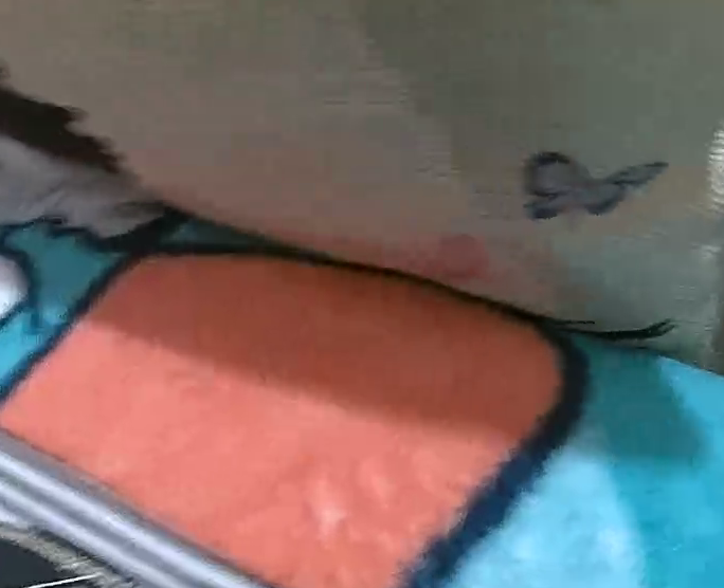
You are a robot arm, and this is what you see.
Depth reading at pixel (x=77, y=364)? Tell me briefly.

Pixel (x=77, y=364) has a depth from the camera of 6.7 in.

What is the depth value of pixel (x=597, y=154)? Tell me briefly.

Along the camera's viewing axis, pixel (x=597, y=154) is 3.9 in out.

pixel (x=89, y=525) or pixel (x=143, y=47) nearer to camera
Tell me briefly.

Between pixel (x=89, y=525) and pixel (x=143, y=47), the lens is nearest to pixel (x=143, y=47).

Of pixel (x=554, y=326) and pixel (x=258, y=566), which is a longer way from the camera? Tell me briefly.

Between pixel (x=258, y=566) and pixel (x=554, y=326), the one that lies farther from the camera is pixel (x=554, y=326).

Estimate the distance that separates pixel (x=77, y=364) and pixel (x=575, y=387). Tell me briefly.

The actual distance between pixel (x=77, y=364) and pixel (x=575, y=387) is close to 5.2 in.

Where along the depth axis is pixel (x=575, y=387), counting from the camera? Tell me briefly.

The distance between the lens and pixel (x=575, y=387) is 5.7 in.

